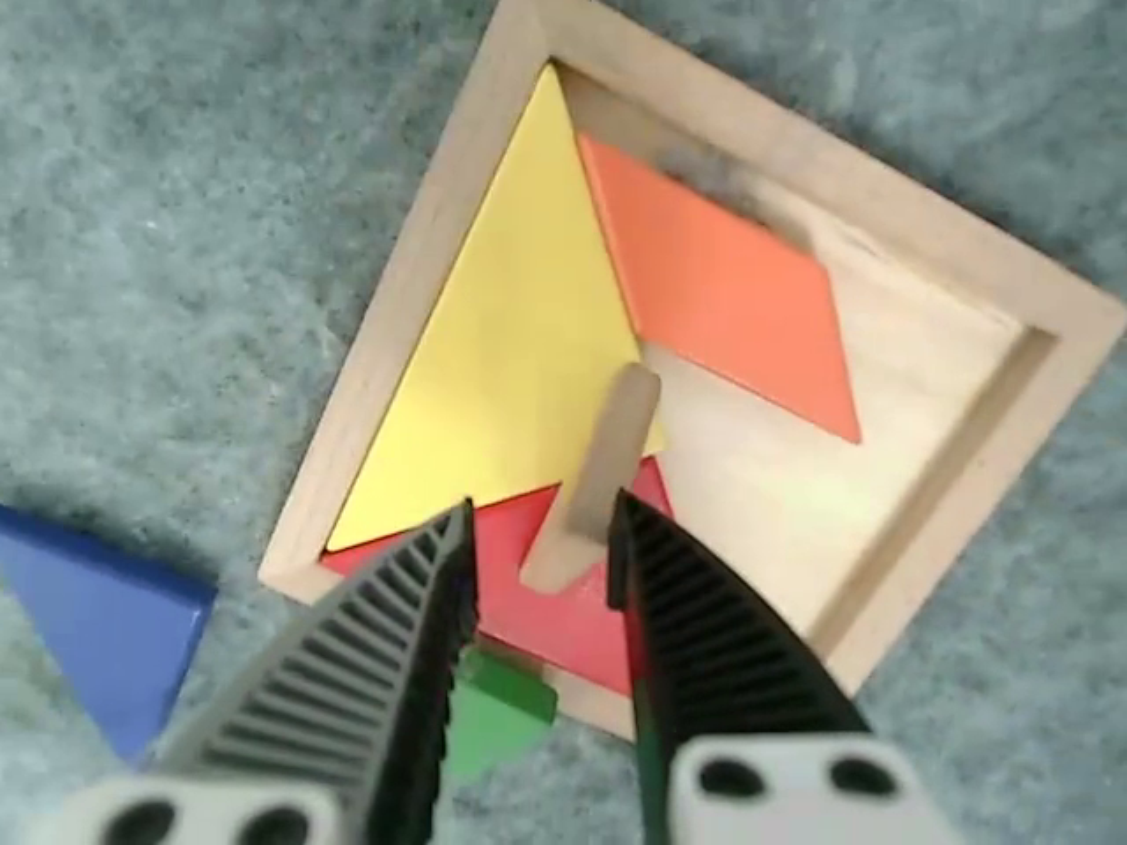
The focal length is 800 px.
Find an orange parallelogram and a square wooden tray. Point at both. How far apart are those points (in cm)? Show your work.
Orange parallelogram: pixel (721, 310), depth ≈ 12.7 cm
Square wooden tray: pixel (409, 284), depth ≈ 12.7 cm
Offset across the image ≈ 5.0 cm
Depth offset = 12.7 - 12.7 = 0.0 cm
Straight-line distance = √(offset across the image² + depth offset²) = √(5.0² + 0.0²) = 5.0 cm
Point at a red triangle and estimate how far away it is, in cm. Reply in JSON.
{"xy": [581, 625], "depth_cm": 14.7}
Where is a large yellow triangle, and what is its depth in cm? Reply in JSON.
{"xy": [502, 335], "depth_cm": 12.7}
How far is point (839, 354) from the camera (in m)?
0.129
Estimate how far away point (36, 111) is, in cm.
12.5
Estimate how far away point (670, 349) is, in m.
0.130
